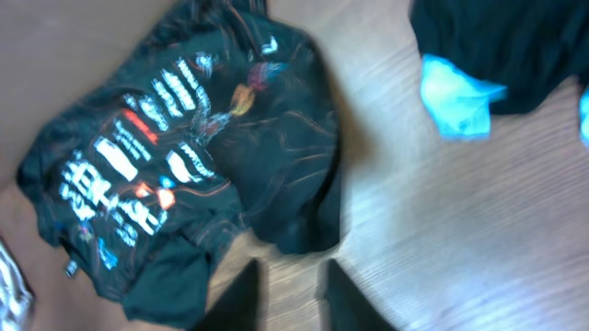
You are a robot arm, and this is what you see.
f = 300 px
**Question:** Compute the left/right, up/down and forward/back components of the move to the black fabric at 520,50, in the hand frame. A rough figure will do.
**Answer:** Right 20 cm, up 5 cm, forward 21 cm.

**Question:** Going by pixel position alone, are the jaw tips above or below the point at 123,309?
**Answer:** Above.

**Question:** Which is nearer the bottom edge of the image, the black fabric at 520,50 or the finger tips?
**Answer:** The finger tips.

